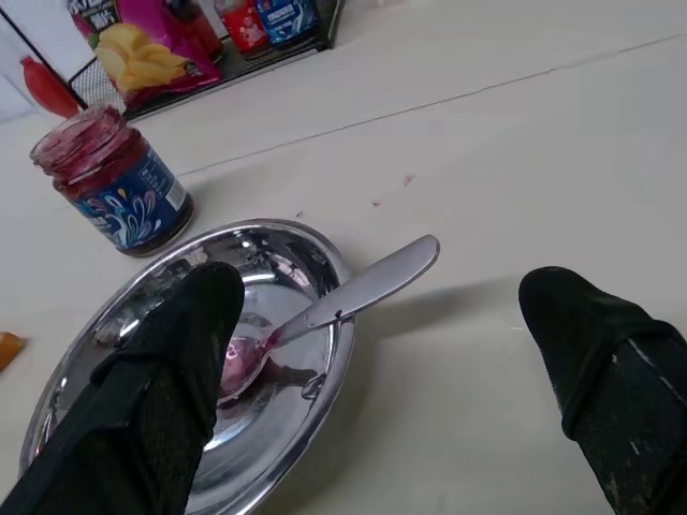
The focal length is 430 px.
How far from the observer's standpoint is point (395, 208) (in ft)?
0.694

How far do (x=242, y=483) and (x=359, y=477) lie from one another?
37 mm

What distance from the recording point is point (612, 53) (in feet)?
0.780

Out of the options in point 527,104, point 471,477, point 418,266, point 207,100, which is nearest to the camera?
point 471,477

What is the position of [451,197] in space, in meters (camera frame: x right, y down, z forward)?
(0.054, -0.029, 0.202)

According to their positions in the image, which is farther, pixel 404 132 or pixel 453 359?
pixel 404 132

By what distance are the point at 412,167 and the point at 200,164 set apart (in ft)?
0.624

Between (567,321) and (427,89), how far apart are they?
0.242 m

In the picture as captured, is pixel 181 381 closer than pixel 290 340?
Yes

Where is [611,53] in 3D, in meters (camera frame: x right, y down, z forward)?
(0.156, -0.117, 0.238)

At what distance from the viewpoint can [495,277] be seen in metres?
0.160

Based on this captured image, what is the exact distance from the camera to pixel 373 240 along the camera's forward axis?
0.661 feet

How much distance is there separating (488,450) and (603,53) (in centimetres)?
23.9

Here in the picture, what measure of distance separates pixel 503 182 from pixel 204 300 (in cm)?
16.0

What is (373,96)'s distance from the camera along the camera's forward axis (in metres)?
0.310

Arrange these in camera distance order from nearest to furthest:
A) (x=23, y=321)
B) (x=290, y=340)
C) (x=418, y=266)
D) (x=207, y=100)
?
(x=418, y=266)
(x=290, y=340)
(x=23, y=321)
(x=207, y=100)

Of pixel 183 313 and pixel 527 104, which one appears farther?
pixel 527 104

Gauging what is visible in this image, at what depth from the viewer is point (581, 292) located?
8.1 cm

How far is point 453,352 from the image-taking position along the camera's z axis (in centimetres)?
14.4

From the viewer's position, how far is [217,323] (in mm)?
86

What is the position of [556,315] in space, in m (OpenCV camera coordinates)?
(0.044, 0.012, 0.085)

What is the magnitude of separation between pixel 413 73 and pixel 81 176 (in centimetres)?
23.3

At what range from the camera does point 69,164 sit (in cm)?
22.8
